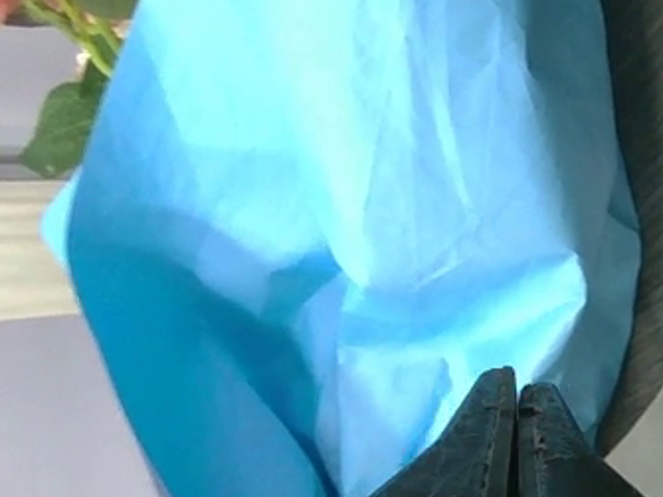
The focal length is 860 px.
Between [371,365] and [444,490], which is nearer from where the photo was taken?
[444,490]

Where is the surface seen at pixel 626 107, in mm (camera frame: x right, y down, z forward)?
(78, -38, 221)

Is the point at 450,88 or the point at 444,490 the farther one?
the point at 450,88

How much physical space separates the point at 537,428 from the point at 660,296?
4.48 inches

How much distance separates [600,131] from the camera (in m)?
0.178

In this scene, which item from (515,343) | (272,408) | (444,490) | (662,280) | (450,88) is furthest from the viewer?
(272,408)

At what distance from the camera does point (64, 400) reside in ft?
2.680

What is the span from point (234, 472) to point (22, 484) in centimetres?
62.6

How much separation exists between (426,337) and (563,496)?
108mm

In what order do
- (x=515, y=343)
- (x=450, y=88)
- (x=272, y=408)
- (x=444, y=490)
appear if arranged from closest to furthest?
(x=444, y=490), (x=450, y=88), (x=515, y=343), (x=272, y=408)

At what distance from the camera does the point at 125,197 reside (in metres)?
0.219

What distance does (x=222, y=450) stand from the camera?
0.693 feet

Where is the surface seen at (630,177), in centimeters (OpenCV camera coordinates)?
(8.0, -2.0, 22.1)

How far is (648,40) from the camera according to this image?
0.213 metres

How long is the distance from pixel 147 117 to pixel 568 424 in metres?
0.136

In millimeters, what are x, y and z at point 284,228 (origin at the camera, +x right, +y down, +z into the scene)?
(-10, -5, 218)

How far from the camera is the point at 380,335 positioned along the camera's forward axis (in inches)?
7.83

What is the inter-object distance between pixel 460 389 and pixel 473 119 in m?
0.068

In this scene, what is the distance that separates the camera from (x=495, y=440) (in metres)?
0.110

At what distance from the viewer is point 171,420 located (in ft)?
0.679

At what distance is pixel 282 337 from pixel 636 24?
0.125 metres

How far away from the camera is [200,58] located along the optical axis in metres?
0.205

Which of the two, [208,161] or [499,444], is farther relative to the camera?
[208,161]
